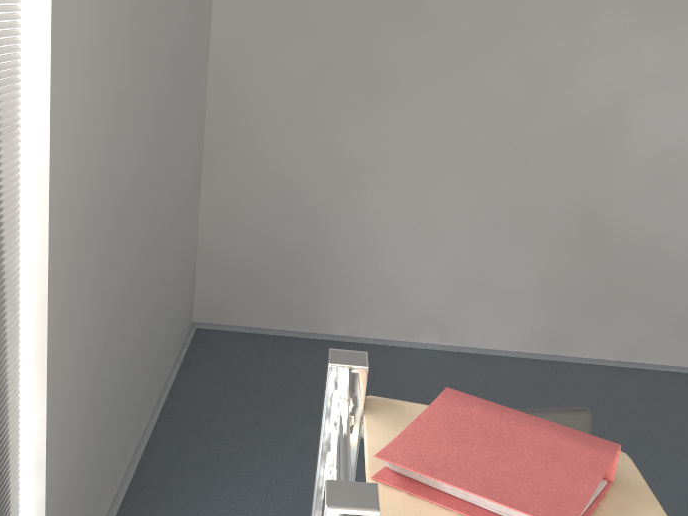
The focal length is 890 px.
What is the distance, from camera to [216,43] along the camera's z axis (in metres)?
5.42

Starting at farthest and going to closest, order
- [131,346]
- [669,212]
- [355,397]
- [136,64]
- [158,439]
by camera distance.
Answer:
[669,212], [158,439], [131,346], [136,64], [355,397]

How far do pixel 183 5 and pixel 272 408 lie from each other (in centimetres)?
214

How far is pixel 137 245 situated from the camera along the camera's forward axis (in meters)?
3.82

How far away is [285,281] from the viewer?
19.2 feet

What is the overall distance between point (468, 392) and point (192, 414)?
5.47 ft

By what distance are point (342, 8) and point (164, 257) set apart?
193 centimetres

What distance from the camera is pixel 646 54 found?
5.44 metres

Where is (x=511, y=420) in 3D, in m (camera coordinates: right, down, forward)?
(0.28, 0.28, 1.49)

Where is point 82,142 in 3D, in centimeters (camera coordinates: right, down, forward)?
(-80, -36, 281)

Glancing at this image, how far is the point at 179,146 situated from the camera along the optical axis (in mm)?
4666

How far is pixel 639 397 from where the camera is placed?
552cm

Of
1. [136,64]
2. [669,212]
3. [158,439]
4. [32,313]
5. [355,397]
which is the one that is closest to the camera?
[355,397]

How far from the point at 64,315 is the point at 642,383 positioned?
4.15 meters

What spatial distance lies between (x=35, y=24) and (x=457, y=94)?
349 centimetres

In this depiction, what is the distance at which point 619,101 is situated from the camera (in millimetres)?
5522

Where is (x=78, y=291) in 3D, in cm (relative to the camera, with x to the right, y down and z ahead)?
(-86, 11, 293)

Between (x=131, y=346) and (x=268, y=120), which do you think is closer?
(x=131, y=346)

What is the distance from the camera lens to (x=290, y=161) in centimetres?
562

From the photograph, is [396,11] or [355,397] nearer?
[355,397]

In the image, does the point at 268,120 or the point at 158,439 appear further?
the point at 268,120

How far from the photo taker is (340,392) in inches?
62.9

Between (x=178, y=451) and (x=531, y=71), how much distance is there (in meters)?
3.09
